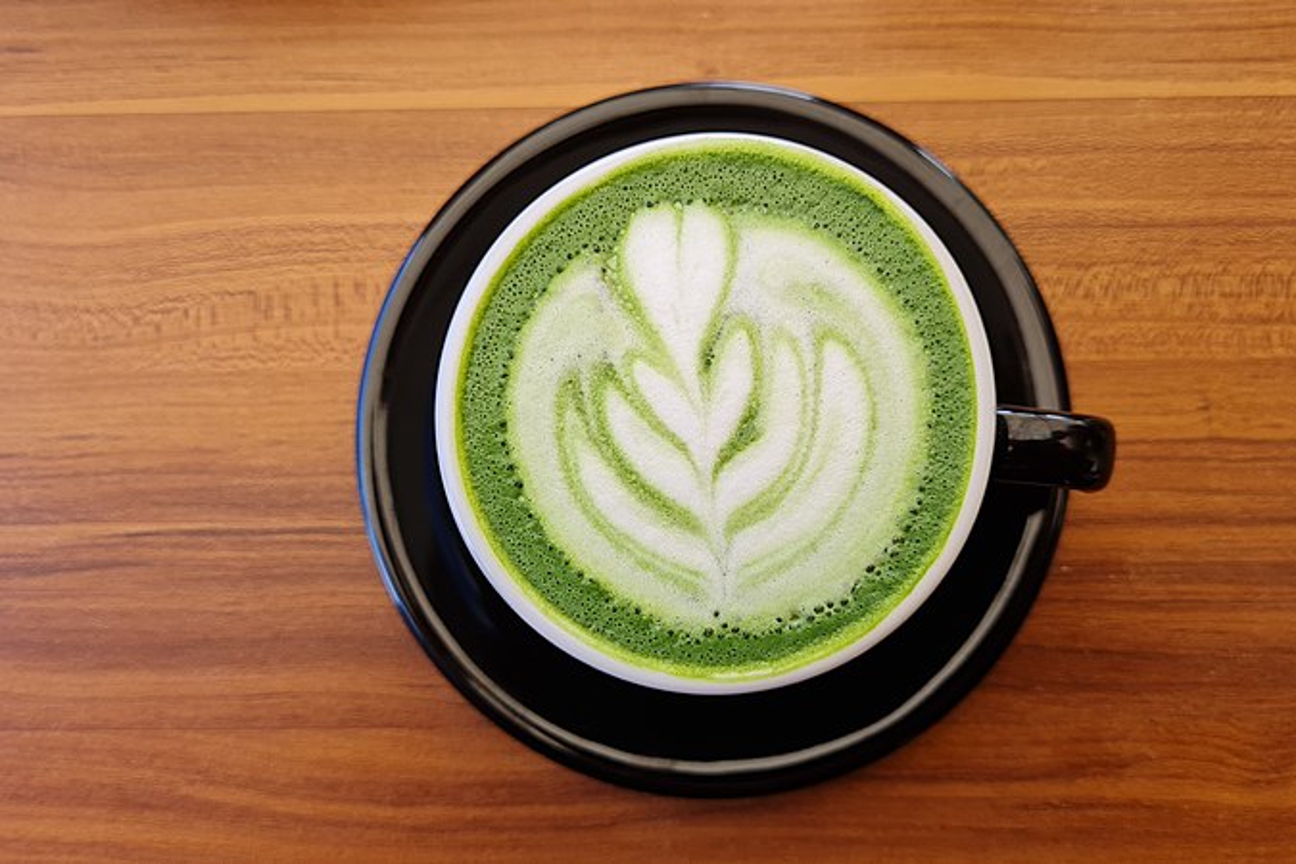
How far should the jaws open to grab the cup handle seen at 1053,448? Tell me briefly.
It measures about 0.014 m.
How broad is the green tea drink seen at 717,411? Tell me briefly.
Around 0.104 m across.
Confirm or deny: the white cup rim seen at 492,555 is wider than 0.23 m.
No.
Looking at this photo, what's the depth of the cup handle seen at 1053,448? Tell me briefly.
Estimated at 0.306 m.
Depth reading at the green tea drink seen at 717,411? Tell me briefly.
Estimated at 0.310 m.
